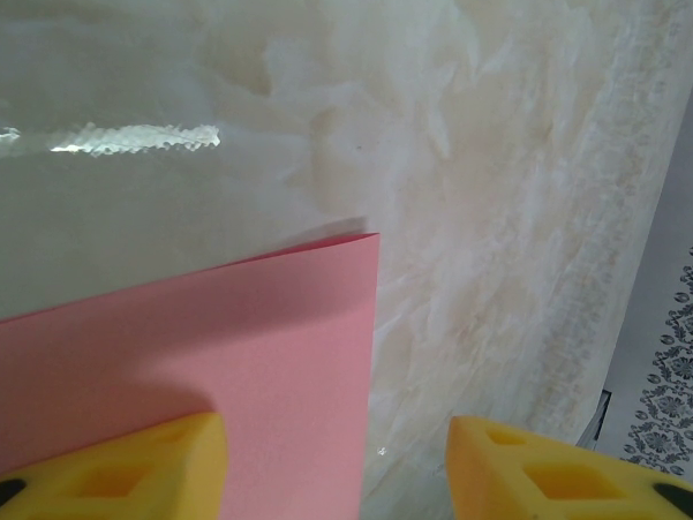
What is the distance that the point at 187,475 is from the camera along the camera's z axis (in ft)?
0.23

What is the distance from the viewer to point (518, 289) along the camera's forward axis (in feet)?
0.72

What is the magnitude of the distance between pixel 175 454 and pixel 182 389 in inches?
0.67

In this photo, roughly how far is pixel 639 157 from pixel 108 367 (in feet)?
1.31

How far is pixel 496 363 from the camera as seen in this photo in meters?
0.22

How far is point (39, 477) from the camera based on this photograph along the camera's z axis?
0.06m

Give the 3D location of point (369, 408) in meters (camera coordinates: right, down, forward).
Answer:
(0.007, 0.047, 0.142)

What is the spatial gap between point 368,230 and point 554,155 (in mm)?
131

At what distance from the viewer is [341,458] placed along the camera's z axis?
0.443 ft

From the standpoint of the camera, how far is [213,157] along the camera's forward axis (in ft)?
0.26

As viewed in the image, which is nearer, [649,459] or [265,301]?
[265,301]

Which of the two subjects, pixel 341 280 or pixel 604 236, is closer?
pixel 341 280

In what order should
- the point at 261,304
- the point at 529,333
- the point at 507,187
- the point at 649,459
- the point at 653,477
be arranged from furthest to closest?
1. the point at 649,459
2. the point at 529,333
3. the point at 507,187
4. the point at 261,304
5. the point at 653,477

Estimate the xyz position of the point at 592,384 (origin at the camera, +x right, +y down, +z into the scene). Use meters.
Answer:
(0.267, 0.136, 0.495)

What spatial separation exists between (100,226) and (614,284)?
1.499ft

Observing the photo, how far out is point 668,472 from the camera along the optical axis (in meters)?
0.62

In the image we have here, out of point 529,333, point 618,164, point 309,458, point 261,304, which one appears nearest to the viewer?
point 261,304

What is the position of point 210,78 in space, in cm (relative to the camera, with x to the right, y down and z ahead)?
(-2.2, -2.9, 7.4)

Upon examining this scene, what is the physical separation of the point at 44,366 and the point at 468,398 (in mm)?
181

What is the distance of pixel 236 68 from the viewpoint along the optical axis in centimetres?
7.7

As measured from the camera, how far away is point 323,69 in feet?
0.30

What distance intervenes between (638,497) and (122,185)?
85 mm

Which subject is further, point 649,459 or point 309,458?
point 649,459
